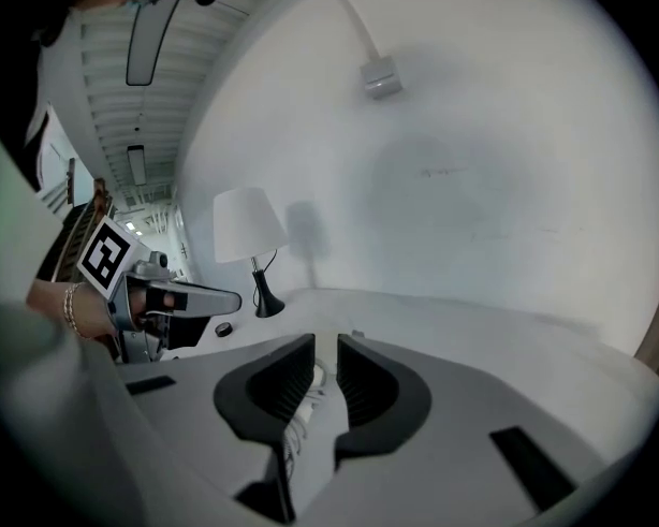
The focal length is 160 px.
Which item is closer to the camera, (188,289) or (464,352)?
(188,289)

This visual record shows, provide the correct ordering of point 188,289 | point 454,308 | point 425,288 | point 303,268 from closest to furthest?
point 188,289 → point 454,308 → point 425,288 → point 303,268

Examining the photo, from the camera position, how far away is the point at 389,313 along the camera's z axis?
0.389 metres

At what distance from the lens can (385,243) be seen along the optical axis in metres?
0.430

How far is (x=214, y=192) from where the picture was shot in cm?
106.2

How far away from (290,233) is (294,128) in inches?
15.86

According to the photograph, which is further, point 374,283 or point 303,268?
point 303,268

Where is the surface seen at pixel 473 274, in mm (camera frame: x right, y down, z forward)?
(344, 29, 314)

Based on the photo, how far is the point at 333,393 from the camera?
0.736 feet

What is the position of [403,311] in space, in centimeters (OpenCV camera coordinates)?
(18.4, 12.2, 38.1)

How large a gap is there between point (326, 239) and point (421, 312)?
0.362m

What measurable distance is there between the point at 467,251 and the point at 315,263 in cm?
48.6

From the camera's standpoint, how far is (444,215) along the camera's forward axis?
31.9 cm

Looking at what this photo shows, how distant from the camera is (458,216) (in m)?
0.301

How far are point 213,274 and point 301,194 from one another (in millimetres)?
1781

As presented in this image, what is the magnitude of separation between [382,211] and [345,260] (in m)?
0.197

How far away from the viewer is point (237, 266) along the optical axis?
1115 mm

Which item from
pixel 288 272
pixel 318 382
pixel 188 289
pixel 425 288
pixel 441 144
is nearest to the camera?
pixel 188 289

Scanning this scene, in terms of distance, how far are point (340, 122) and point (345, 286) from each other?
20.40 inches

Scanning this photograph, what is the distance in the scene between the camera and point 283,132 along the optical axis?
19.82 inches

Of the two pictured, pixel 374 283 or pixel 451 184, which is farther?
pixel 374 283

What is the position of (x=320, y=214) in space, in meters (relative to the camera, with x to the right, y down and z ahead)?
(-0.031, -0.166, 0.530)

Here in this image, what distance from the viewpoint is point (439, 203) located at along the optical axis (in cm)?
31.8
